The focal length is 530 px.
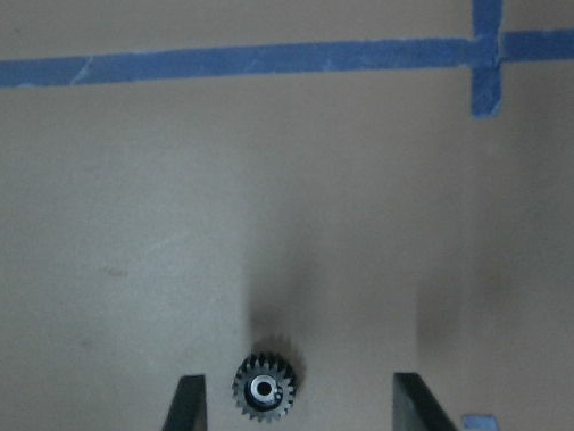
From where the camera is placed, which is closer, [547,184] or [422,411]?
[422,411]

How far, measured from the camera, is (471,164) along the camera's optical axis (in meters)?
0.182

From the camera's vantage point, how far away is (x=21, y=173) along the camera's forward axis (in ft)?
0.629

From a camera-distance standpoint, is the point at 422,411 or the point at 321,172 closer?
the point at 422,411

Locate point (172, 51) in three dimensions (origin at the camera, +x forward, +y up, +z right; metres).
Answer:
(0.185, 0.058, -0.041)

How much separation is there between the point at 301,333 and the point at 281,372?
0.051 feet

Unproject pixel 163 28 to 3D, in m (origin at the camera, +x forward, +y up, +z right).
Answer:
(0.185, 0.066, -0.044)

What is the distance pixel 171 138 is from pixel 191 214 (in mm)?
28

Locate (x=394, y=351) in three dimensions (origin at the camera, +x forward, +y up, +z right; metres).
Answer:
(0.188, -0.048, 0.038)

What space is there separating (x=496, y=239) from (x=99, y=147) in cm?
14.3

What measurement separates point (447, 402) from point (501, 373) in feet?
0.069

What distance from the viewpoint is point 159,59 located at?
0.186 m

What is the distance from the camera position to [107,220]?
19.1cm

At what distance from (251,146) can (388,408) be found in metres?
0.105

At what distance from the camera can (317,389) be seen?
0.191 m

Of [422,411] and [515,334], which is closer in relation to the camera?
[422,411]

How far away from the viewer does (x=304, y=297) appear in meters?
0.189

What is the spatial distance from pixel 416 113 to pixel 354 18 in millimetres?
39

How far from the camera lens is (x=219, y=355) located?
0.192 m

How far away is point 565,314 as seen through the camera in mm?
184

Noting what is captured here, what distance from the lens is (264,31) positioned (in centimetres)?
18.3
